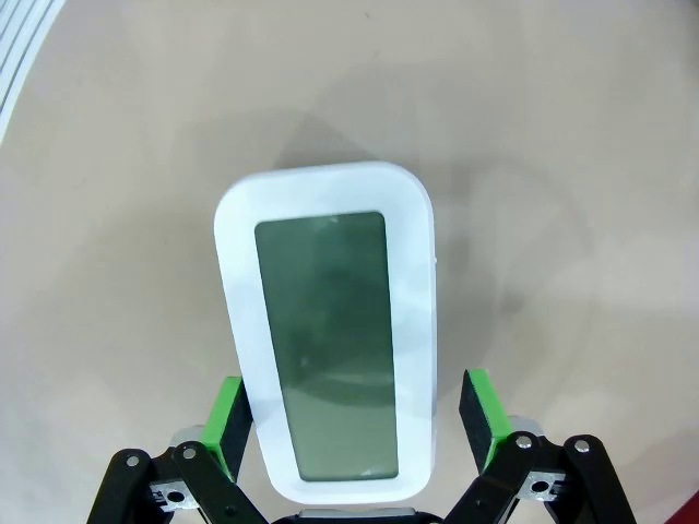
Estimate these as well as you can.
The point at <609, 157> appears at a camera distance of 0.151 meters.
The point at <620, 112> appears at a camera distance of 0.144 meters.
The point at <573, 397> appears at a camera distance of 0.187 meters.
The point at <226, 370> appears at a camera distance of 0.189 meters.
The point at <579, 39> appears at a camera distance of 0.136 meters.
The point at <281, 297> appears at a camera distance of 0.127 meters.
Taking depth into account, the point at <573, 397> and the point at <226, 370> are 0.186 meters apart.
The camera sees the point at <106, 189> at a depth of 0.164 meters.
